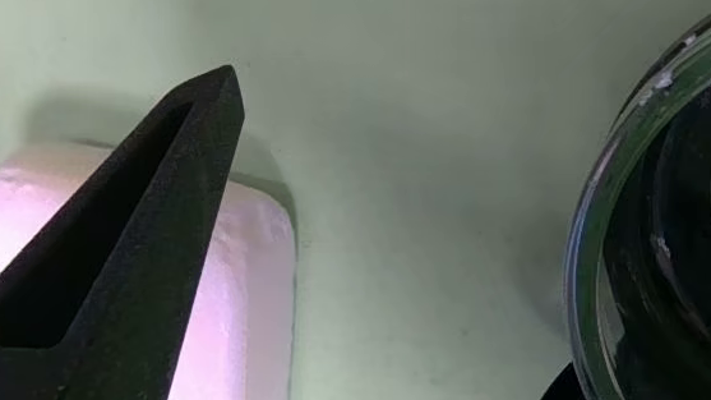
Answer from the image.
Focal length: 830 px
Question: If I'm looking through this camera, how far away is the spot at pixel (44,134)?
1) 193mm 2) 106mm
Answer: 1

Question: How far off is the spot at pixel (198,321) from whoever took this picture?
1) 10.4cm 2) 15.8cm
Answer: 2

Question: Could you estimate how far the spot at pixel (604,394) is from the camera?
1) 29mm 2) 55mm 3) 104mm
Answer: 3

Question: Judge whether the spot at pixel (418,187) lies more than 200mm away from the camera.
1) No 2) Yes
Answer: 1

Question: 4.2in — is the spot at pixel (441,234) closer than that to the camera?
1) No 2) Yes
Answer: 1

